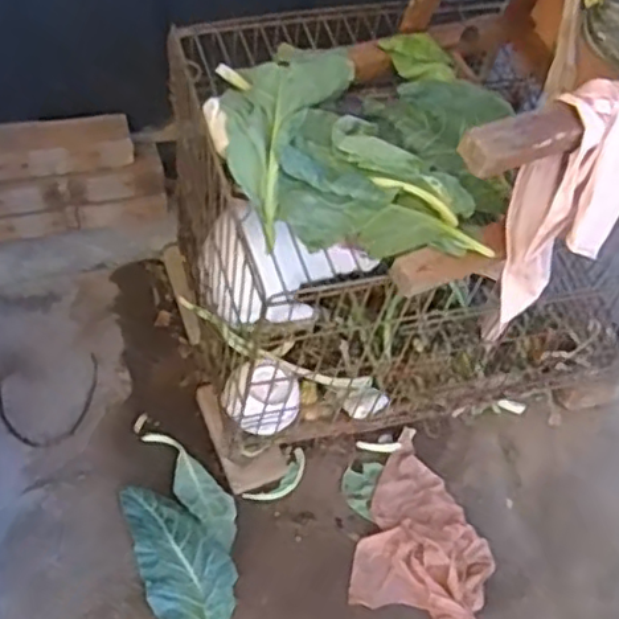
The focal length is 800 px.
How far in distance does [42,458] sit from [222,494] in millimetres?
307

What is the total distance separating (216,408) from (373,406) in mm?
274

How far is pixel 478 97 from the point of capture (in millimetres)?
1036

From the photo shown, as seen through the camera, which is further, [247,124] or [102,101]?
[102,101]

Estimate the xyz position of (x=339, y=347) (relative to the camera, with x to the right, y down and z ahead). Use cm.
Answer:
(4.6, 5.8, 122.9)

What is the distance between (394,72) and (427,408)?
0.528 metres

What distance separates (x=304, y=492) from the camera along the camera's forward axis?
4.310 feet

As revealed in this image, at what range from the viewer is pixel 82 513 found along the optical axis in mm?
1274

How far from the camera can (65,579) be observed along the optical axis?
4.001 ft

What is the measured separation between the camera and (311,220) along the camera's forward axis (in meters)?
0.981

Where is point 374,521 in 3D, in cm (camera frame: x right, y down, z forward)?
(10.7, 34.7, 130.2)

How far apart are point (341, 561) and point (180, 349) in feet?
1.491

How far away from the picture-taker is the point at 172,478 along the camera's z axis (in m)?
1.302

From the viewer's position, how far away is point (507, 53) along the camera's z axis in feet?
3.620

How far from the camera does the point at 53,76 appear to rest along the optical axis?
4.194 feet

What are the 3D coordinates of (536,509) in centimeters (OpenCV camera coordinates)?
(37.0, 32.7, 130.0)

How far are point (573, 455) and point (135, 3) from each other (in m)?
1.009

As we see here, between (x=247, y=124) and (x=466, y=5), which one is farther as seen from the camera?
(x=466, y=5)

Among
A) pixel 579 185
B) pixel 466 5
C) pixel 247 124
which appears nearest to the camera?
pixel 579 185

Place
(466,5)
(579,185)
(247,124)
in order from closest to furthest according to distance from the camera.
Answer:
1. (579,185)
2. (247,124)
3. (466,5)

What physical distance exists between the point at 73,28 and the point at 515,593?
43.87 inches

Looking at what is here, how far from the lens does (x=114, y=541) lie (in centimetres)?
124.6

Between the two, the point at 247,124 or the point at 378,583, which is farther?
the point at 378,583
